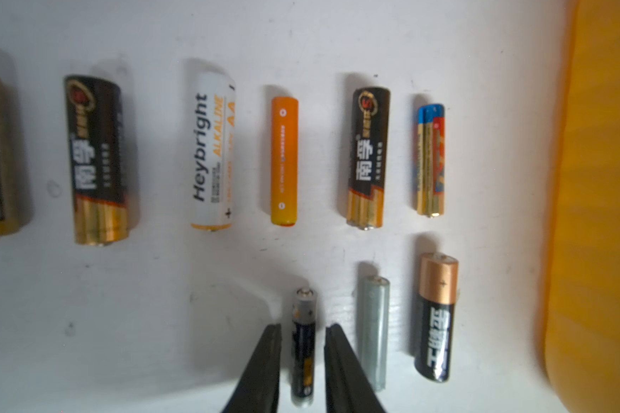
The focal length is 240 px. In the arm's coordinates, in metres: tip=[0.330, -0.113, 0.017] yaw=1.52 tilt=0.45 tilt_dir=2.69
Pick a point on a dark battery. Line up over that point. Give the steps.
Dark battery: pixel (437, 298)
Where the gripper would land: (305, 334)
Gap right in the picture ≈ 0.053 m
Gap up in the picture ≈ 0.012 m
Picture right, in the arm's axes = (cos(yaw), sin(yaw)) = (cos(1.52), sin(1.52)) = (0.051, 0.999)
Picture up, in the arm's axes = (-sin(yaw), cos(yaw)) = (-0.999, 0.051)
Move = gap right · picture right + gap up · picture up = 0.053 · (0.051, 0.999) + 0.012 · (-0.999, 0.051) = (-0.009, 0.054) m
New position = tip + move = (0.330, -0.113) + (-0.009, 0.054) = (0.321, -0.059) m
Distance to move = √((-0.009)² + 0.054²) = 0.055 m
Lined up before moving (within 0.02 m)? 0.055 ≥ 0.02, so no
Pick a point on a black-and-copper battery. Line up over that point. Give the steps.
Black-and-copper battery: pixel (92, 94)
Where the gripper would land: (305, 334)
Gap right in the picture ≈ -0.066 m
Gap up in the picture ≈ 0.081 m
Picture right, in the arm's axes = (cos(yaw), sin(yaw)) = (cos(1.52), sin(1.52)) = (0.051, 0.999)
Picture up, in the arm's axes = (-sin(yaw), cos(yaw)) = (-0.999, 0.051)
Move = gap right · picture right + gap up · picture up = -0.066 · (0.051, 0.999) + 0.081 · (-0.999, 0.051) = (-0.084, -0.062) m
New position = tip + move = (0.330, -0.113) + (-0.084, -0.062) = (0.246, -0.175) m
Distance to move = √((-0.084)² + (-0.062)²) = 0.104 m
Lined up before moving (within 0.02 m)? 0.104 ≥ 0.02, so no
